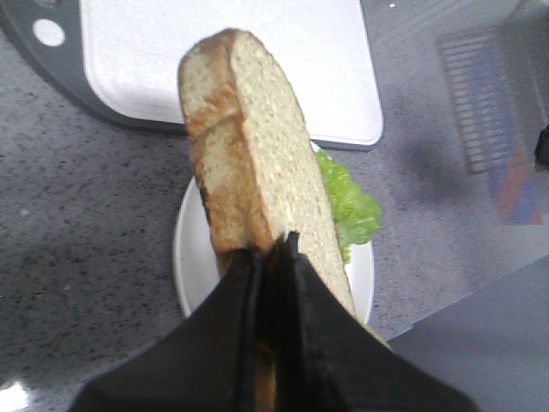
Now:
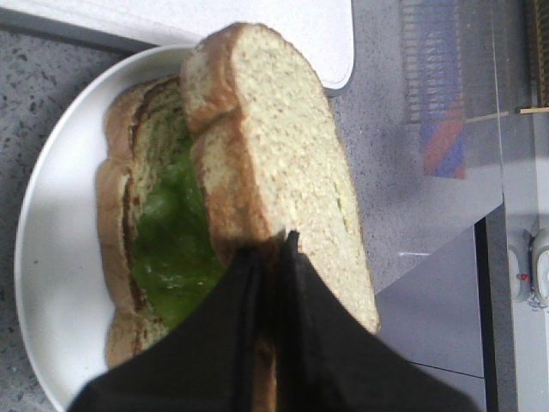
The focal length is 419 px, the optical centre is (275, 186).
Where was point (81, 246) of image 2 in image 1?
[204, 250]
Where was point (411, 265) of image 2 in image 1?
[468, 292]
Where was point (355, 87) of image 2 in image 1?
[388, 142]
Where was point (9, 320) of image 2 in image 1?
[169, 290]
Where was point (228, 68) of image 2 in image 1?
moved
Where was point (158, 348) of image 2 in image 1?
on the gripper
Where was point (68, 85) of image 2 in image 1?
hidden
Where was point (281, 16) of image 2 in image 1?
[320, 100]
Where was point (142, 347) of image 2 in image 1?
hidden
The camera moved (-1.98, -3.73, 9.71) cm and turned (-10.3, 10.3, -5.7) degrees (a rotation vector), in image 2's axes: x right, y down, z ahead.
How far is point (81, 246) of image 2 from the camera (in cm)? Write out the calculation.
Same point in image 1: (204, 250)
Lens distortion: small
Without the rotation = (204, 250) rotated by (10.3, -10.3, 5.7) degrees = (122, 164)
Shift in y = 164 - 246 = -82 px
Pixels from centre = 164 - 186 = -22 px
Depth = (focal length · move down - pixels from centre · move ahead) / shift = (419 · (-3.73) - (-22) · 9.71) / (-82) = (-1562.87 - (-213.62)) / (-82) = -1349.25 / (-82) = 16.5 cm
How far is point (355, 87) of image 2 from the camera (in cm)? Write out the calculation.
Same point in image 1: (388, 142)
Lens distortion: small
Without the rotation = (388, 142) rotated by (10.3, -10.3, 5.7) degrees = (320, 74)
Shift in x = 320 - 355 = -35 px
Pixels from centre = 320 - 275 = 45 px
Depth = (focal length · move right - pixels from centre · move ahead) / shift = (419 · (-1.98) - 45 · 9.71) / (-35) = (-829.62 - 436.95) / (-35) = -1266.57 / (-35) = 36.2 cm
